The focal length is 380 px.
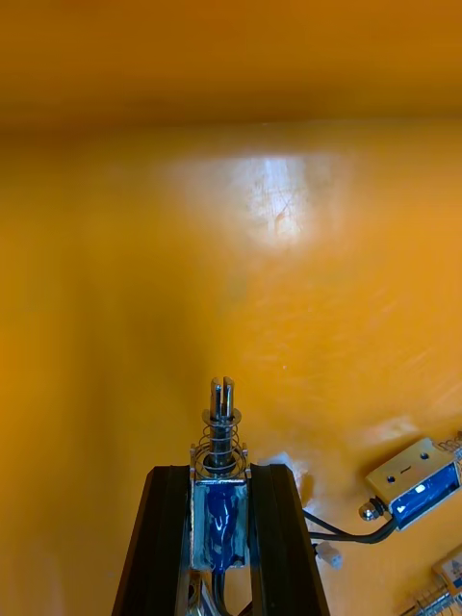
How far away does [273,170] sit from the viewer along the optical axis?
0.12 metres

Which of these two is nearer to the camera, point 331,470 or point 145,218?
point 145,218

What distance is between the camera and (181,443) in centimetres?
13.7

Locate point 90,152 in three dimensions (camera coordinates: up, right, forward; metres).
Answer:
(0.045, -0.041, 0.117)

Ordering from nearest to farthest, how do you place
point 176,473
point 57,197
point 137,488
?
point 176,473 → point 57,197 → point 137,488

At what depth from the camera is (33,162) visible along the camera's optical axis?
11.7 cm

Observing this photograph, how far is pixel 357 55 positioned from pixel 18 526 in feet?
0.60

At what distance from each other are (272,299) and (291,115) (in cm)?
5.8

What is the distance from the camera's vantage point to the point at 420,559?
15.3 cm

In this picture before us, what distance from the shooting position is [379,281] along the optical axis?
0.13m

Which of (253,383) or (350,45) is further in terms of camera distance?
(253,383)

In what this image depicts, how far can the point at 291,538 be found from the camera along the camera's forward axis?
0.08 metres

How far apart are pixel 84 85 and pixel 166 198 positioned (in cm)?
4.0

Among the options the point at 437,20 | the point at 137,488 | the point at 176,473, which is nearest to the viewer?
the point at 437,20

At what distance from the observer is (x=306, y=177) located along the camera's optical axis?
122mm

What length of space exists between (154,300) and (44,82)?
0.222 ft

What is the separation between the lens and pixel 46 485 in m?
0.14

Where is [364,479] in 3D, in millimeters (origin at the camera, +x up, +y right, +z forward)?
(-70, 55, 145)

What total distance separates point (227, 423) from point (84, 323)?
6.2 cm

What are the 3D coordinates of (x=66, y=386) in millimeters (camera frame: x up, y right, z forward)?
(-30, -54, 131)

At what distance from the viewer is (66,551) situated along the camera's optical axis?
0.14 m

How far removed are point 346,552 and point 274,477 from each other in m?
0.09

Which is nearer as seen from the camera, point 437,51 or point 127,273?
point 437,51
